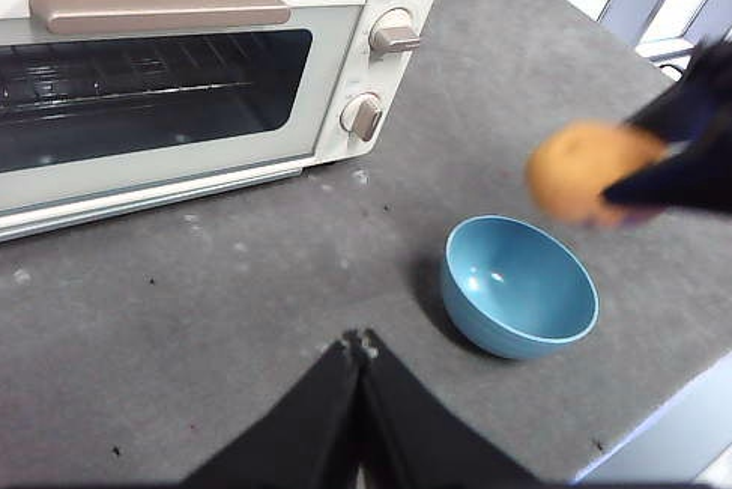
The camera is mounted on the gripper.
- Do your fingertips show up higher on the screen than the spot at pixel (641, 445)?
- yes
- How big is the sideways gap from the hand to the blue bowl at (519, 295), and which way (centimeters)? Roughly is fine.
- 13cm right
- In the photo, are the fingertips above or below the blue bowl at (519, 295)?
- below
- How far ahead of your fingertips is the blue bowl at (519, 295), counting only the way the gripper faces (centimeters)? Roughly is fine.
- 38cm
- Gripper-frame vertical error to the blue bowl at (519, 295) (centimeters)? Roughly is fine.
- 18cm down
